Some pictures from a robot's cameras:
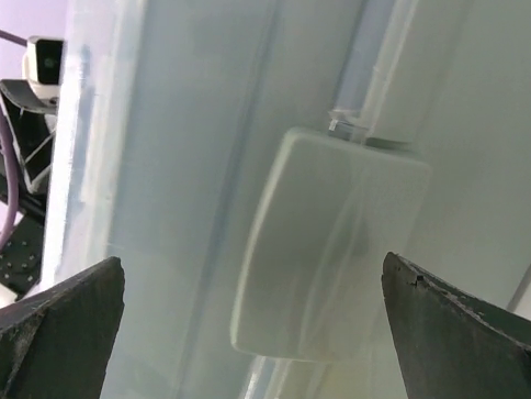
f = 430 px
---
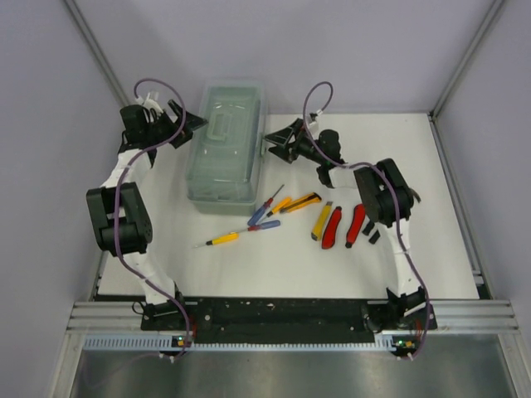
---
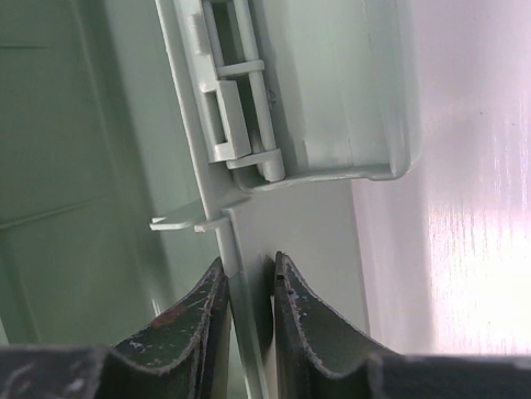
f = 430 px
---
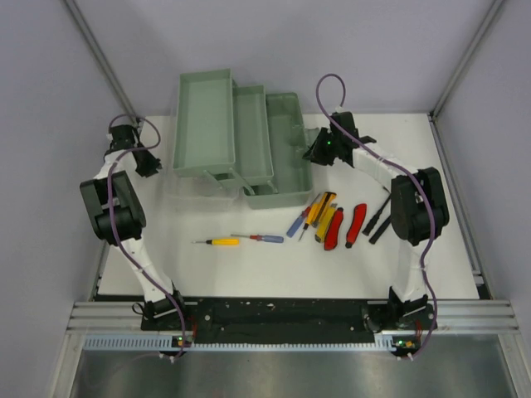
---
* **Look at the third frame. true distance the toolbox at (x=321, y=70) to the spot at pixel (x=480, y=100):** 9 cm.
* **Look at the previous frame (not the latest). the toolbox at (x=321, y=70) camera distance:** 12 cm.
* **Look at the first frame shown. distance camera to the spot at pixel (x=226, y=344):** 19 cm.
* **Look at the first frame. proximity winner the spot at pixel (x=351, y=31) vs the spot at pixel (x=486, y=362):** The spot at pixel (x=486, y=362).
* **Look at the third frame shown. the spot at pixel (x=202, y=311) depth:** 9 cm.
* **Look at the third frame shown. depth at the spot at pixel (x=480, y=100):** 17 cm.
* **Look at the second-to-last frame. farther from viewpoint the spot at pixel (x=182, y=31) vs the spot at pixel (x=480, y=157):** The spot at pixel (x=480, y=157).
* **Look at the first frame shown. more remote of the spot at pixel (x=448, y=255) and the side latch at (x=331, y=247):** The spot at pixel (x=448, y=255).
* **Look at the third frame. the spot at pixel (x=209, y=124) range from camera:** 13 cm.
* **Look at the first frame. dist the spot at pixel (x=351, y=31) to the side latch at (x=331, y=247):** 8 cm.
